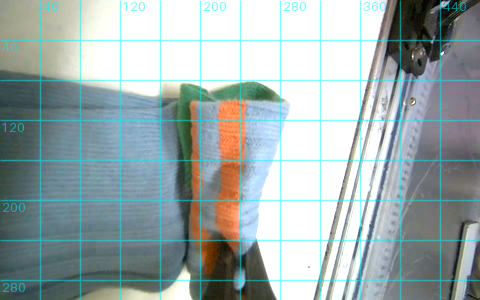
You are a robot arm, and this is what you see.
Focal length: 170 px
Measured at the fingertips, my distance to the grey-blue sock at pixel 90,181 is 79 millimetres.
